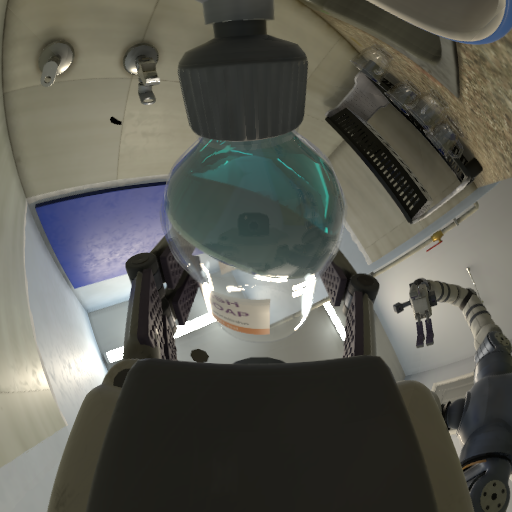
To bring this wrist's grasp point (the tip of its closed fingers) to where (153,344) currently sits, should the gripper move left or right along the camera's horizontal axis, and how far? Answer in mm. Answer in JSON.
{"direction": "left", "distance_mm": 30}

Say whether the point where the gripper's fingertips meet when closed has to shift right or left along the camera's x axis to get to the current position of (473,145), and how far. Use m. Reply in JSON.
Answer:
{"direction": "right", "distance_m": 0.481}

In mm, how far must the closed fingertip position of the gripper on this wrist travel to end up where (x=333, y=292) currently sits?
49

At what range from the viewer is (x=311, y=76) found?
1.700ft

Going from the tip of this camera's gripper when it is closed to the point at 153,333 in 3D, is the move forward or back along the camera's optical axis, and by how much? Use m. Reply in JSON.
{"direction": "back", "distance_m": 0.074}

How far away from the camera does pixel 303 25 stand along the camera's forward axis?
1.107 feet

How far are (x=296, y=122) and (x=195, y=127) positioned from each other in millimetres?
25

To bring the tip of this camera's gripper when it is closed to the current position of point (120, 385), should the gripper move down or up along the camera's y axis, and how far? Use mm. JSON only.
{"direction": "down", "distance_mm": 27}

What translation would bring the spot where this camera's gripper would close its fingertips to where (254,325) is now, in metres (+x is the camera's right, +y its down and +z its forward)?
(-0.001, 0.042, 0.007)

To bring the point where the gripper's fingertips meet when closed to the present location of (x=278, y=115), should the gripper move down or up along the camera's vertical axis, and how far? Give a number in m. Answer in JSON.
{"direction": "up", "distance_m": 0.034}

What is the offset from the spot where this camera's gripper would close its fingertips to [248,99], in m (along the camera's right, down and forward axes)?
(-0.002, -0.035, -0.095)

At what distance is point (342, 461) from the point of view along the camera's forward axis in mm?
12

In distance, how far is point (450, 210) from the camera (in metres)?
0.66

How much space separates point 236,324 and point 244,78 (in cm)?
13.7

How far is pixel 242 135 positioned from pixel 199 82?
0.61 inches

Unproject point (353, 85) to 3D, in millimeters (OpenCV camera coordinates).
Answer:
(359, -628, 605)

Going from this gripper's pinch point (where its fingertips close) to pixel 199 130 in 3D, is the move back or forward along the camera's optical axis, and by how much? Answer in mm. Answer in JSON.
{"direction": "back", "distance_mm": 85}

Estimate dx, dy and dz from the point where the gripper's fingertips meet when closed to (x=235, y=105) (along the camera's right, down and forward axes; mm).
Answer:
(-4, -34, -94)

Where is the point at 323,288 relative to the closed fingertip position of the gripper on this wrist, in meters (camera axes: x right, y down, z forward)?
(0.396, 0.188, 1.138)

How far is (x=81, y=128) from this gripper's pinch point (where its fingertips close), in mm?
532
